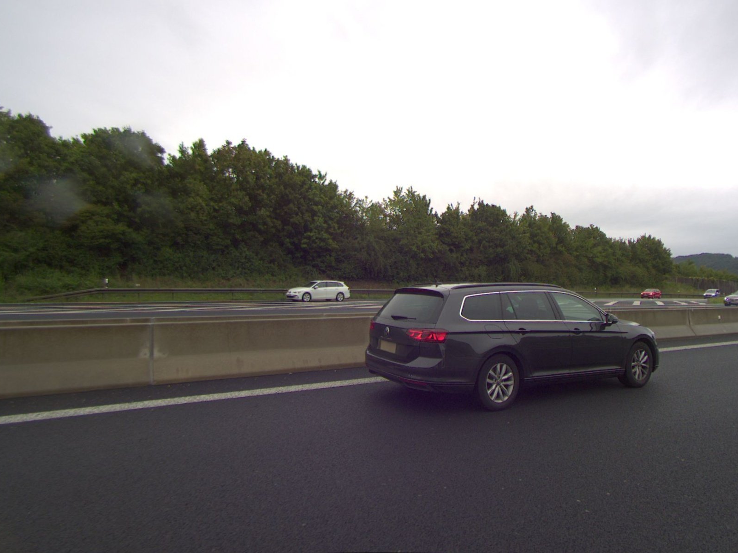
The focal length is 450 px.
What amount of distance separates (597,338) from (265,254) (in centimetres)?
3555

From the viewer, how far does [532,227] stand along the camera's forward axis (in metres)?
64.2

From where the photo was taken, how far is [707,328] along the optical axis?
1349cm

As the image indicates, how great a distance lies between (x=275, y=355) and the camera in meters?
7.11

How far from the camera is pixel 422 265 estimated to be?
50104 mm

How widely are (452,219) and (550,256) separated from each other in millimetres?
18808

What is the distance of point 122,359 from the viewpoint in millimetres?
6136

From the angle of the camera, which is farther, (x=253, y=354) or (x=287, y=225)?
(x=287, y=225)

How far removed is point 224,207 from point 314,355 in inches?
1318

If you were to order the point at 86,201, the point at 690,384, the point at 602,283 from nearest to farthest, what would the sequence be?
1. the point at 690,384
2. the point at 86,201
3. the point at 602,283

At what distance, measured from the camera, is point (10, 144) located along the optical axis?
31178 mm

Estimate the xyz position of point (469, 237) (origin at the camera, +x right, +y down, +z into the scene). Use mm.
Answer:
(12473, -4676, 56095)

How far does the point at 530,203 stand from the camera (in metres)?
69.8

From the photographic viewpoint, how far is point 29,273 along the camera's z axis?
1146 inches

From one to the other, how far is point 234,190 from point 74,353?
42375mm

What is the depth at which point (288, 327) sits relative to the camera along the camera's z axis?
24.1ft

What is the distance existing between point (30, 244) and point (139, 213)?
7787mm

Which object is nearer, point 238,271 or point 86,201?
point 86,201

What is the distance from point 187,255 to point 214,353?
3095 centimetres

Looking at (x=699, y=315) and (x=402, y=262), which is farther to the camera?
(x=402, y=262)

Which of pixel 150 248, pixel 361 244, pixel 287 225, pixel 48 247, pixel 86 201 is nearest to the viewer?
pixel 48 247

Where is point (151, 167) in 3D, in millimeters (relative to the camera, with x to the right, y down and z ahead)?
(-16420, -7960, 34875)

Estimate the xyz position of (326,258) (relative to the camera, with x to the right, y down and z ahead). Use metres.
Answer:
(-3.95, -1.62, 42.58)
